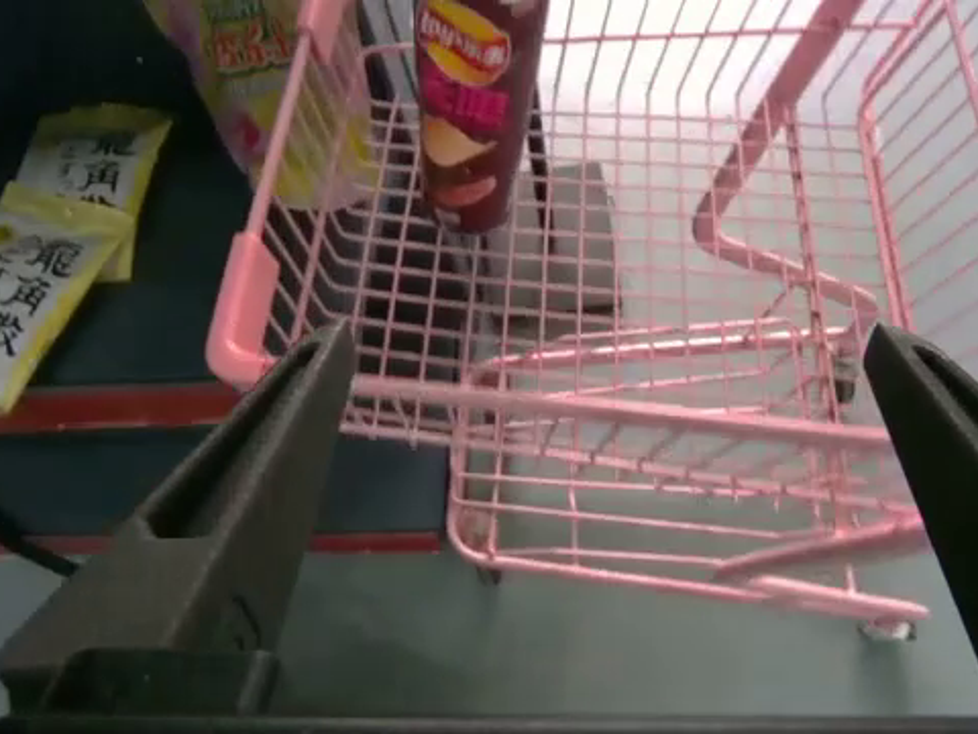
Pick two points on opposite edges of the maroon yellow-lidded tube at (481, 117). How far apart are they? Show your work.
Real size ≈ 6.1 cm
Edges: (420, 117), (526, 117)
Apparent size = 526 - 420 = 106 px
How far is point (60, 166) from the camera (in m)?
0.61
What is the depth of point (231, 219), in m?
0.60
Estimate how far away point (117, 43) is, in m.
0.58
